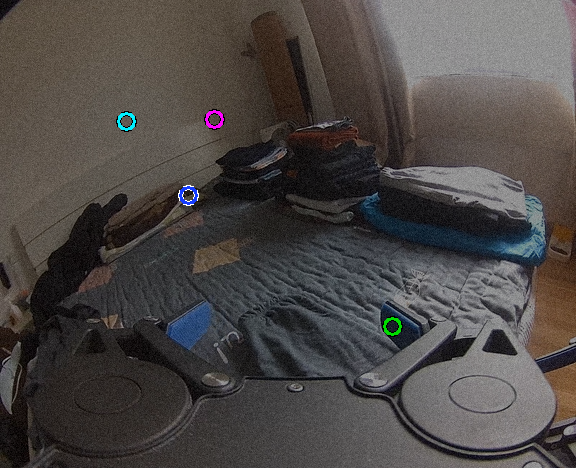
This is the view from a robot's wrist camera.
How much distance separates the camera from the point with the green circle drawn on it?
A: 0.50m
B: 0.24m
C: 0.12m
C
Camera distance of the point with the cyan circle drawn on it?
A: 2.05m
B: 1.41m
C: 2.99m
B
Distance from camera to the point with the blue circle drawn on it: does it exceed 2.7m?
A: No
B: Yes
A
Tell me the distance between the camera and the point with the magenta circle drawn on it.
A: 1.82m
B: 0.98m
A
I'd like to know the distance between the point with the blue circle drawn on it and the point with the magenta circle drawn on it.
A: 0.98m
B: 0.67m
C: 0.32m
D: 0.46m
B
